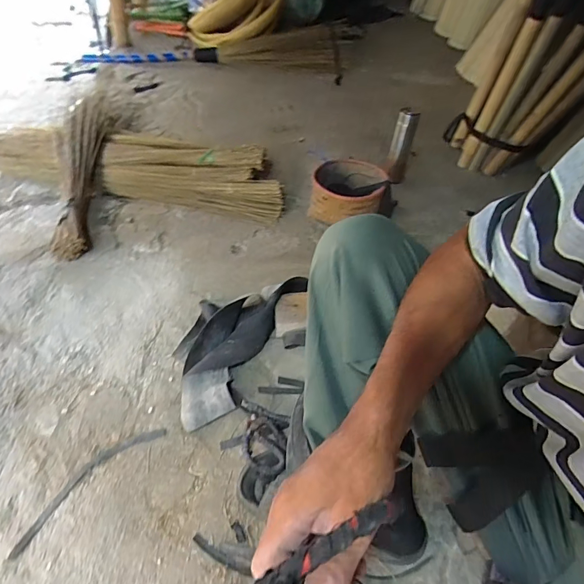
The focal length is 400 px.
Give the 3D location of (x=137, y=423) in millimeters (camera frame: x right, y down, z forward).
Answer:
(-285, 244, 748)

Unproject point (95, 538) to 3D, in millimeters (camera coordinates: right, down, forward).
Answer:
(-298, 373, 612)

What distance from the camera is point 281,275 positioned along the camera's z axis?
1019mm

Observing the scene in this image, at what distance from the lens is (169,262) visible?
3.441 feet

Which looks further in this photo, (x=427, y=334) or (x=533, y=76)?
(x=533, y=76)

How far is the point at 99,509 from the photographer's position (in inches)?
25.13

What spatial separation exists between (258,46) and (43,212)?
56.06 inches

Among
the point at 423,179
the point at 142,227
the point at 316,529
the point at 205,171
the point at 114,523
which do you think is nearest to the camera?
the point at 316,529

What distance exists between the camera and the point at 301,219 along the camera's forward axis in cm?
117.2

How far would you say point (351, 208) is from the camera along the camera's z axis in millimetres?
1064

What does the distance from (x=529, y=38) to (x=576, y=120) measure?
42.3 centimetres

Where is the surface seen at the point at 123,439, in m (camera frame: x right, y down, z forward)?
(-0.304, 0.266, 0.728)

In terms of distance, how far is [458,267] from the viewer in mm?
381

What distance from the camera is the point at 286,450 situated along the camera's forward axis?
0.632m

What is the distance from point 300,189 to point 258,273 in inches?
15.98

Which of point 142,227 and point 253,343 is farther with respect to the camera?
point 142,227

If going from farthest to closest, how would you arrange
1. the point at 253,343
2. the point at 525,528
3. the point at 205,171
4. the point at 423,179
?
the point at 423,179 → the point at 205,171 → the point at 253,343 → the point at 525,528

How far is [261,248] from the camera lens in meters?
1.079

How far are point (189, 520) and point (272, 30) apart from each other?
2.086 metres

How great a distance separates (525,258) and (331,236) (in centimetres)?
19.6

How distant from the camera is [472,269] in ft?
1.231

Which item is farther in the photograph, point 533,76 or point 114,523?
point 533,76

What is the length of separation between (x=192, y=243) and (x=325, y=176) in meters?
0.427
